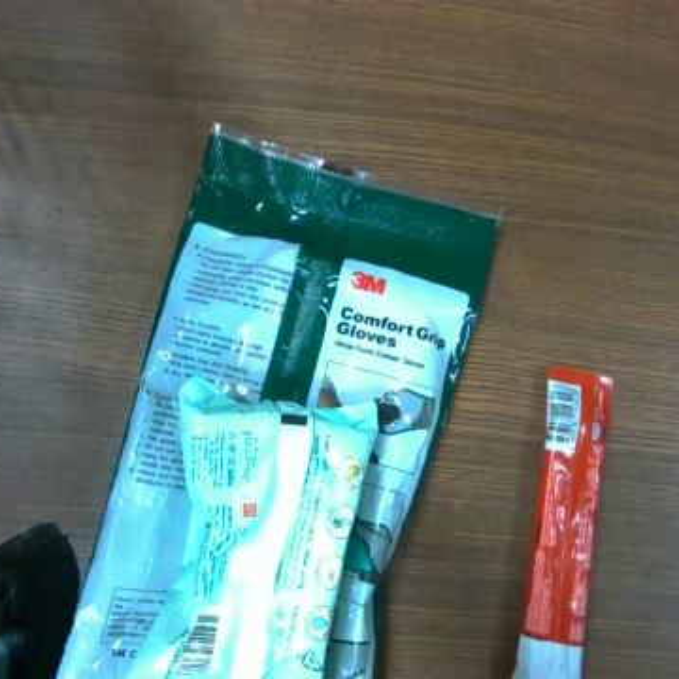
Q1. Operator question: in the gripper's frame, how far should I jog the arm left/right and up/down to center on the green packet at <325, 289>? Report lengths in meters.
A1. Go 0.031 meters to the left and 0.027 meters down.

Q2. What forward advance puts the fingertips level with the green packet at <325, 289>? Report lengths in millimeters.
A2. Roughly 183 millimeters.

